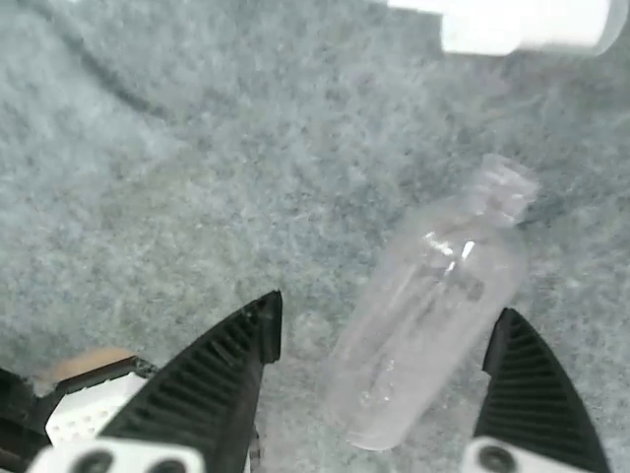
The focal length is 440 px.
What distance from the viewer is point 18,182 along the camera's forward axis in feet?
0.57

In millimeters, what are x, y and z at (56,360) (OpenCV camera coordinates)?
(-133, 61, 220)

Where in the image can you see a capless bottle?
(433, 297)

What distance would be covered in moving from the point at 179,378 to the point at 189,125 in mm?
93

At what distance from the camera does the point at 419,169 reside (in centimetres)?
15.9

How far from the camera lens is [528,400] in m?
0.09

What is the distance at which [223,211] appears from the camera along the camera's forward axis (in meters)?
0.17

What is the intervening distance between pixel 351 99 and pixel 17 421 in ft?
0.75

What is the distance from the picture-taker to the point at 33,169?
0.557 feet

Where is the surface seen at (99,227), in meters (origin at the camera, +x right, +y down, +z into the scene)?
(-0.090, -0.004, 0.179)

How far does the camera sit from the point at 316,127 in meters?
0.15

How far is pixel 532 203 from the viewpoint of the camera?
164 millimetres

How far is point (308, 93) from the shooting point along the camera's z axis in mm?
149

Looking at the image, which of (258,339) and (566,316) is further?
(566,316)

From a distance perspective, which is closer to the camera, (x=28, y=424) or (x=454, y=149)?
(x=454, y=149)

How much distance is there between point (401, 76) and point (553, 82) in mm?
50

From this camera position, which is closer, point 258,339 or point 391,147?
point 258,339

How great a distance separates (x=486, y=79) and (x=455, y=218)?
47 millimetres
